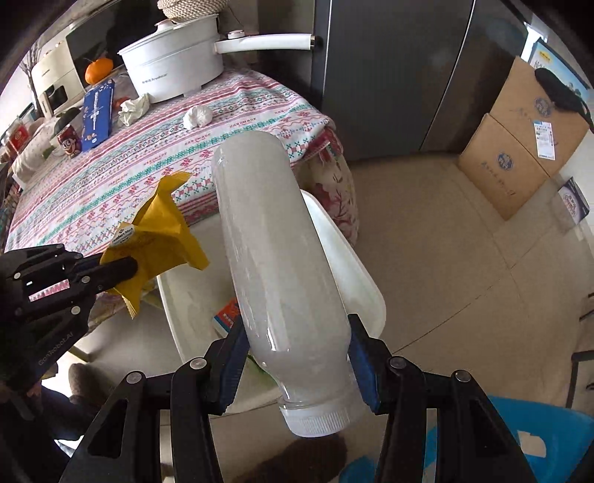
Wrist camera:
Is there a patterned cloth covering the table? Yes, a cloth with a colourful pattern covers the table.
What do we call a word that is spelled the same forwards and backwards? A word that reads the same in both directions is called a palindrome.
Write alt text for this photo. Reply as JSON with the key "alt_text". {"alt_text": "A black robot gripper holds a whitish plastic bottle upside down over a pale bin, while another gripper holds a yellow wrapper beside a table."}
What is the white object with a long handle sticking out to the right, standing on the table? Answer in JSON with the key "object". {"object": "cooking pot"}
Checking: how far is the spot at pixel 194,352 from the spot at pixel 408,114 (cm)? Estimated: 72.3 centimeters.
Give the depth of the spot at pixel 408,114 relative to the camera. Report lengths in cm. Close to 49.4 centimeters.
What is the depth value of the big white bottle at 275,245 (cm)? Looks like 9.6 centimeters.
